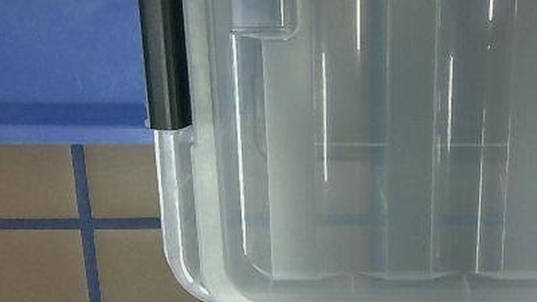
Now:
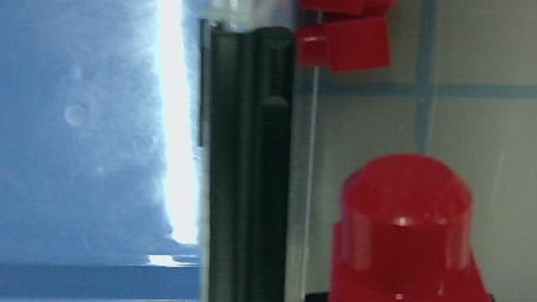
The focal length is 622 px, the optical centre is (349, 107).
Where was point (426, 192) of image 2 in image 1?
moved
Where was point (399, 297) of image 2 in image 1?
moved
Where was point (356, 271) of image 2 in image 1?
moved
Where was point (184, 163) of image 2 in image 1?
out of view
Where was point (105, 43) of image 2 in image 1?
out of view
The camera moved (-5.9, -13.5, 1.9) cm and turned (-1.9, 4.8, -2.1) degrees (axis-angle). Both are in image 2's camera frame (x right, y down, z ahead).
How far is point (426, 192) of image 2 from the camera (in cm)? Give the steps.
In image 1: it moved, so can't triangulate
Depth by eye ~ 12.4 cm
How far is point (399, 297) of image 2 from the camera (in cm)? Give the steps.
In image 1: it moved, so can't triangulate
Depth by eye ~ 12.2 cm
